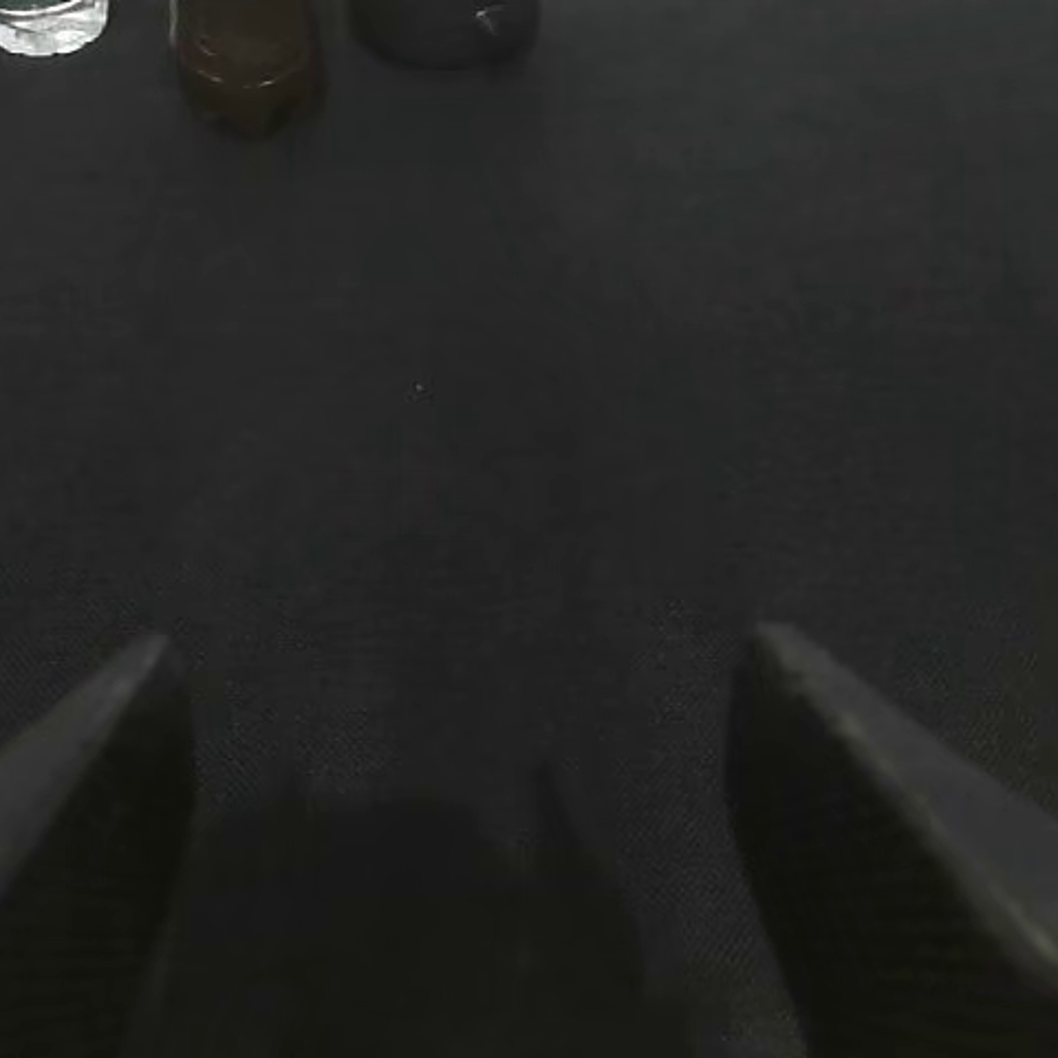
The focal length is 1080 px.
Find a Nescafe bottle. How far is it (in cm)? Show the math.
Pixel: (247, 54)
Edge pixels: (179, 69), (322, 69)
Size in the image = 322 - 179 = 143 px
True size ≈ 4.8 cm
Distance = focal length × true size / size in the image = 1080 × 4.8 / 143 = 36.3 cm
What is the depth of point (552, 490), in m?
0.299
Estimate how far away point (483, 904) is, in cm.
23.8
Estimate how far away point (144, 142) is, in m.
0.376
